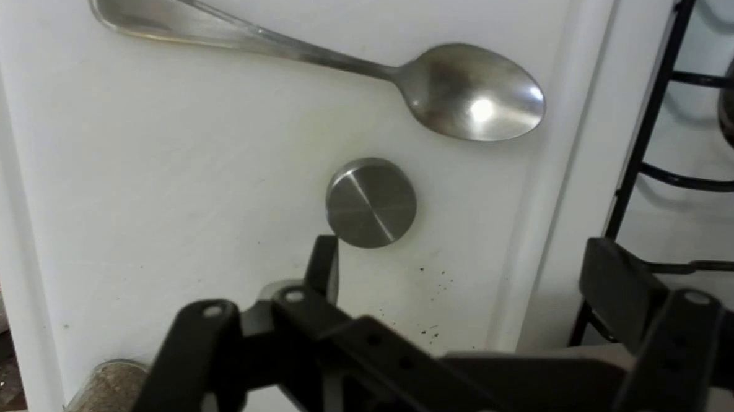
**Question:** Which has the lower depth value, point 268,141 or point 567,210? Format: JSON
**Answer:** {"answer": "point 268,141"}

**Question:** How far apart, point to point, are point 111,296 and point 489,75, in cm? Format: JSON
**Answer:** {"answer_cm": 21.9}

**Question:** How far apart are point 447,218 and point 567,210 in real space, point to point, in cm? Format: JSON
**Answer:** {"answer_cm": 10.1}

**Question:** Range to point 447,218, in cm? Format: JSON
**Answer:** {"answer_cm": 24.1}

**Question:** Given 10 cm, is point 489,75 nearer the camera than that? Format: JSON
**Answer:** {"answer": false}

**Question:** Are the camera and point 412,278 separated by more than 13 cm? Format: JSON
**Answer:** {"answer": true}

